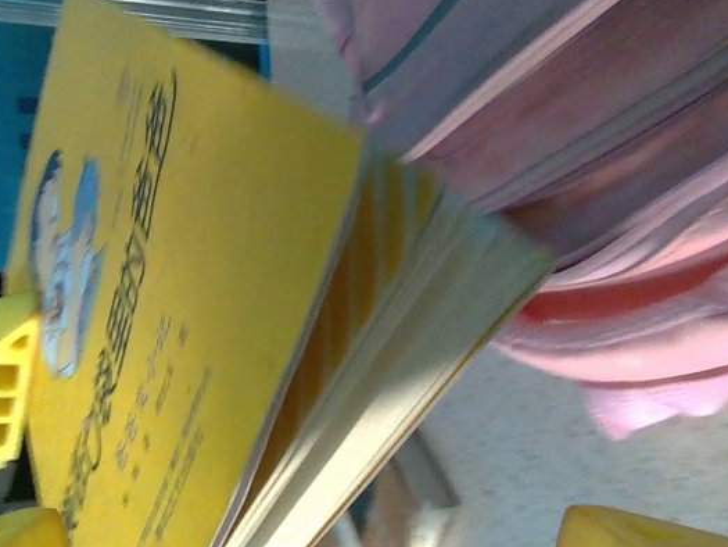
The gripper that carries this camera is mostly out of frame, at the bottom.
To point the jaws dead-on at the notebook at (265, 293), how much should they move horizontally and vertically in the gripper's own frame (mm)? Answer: 7 mm left and 42 mm up.
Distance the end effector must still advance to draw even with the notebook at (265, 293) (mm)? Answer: 5 mm.
